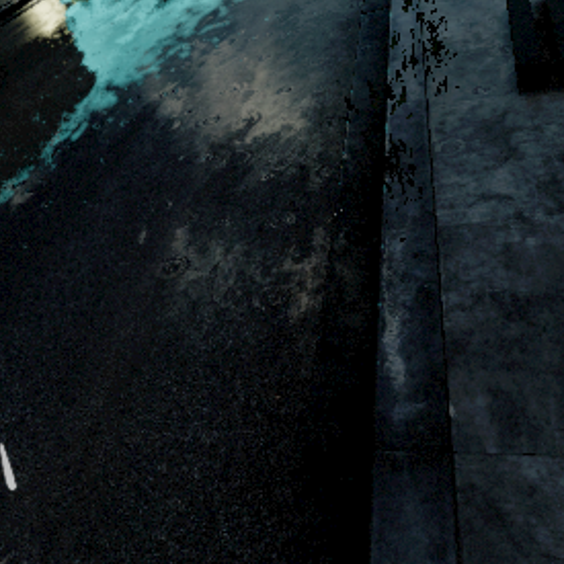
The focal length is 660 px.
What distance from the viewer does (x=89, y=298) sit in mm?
5263

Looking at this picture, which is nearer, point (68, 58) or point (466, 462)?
point (466, 462)

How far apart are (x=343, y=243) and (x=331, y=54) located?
156 inches

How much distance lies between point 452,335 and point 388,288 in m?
0.50

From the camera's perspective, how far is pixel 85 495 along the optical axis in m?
3.76

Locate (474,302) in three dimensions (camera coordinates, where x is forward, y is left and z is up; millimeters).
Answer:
(3898, -1005, -90)

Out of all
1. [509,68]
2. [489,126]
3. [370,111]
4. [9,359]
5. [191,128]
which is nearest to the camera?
[9,359]

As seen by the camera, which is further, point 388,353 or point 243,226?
point 243,226

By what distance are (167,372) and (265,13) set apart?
7.51 metres

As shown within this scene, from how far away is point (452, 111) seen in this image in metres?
5.60

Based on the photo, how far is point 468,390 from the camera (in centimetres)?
346

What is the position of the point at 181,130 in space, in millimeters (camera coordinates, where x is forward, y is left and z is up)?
(7446, 1174, 1773)

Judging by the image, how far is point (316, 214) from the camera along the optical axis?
17.8 ft

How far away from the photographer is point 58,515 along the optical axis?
3688 millimetres

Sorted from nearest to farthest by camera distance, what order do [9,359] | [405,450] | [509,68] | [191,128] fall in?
1. [405,450]
2. [9,359]
3. [509,68]
4. [191,128]

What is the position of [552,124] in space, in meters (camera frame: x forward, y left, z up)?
(5.09, -1.87, 1.16)

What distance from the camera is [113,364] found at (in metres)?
4.57

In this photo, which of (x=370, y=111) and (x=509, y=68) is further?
(x=370, y=111)

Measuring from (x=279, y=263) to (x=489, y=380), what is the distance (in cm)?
193

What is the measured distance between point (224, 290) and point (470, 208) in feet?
5.74

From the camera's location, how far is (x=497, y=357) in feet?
11.7

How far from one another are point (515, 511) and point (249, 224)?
3.15 meters

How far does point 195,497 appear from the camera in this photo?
361 centimetres
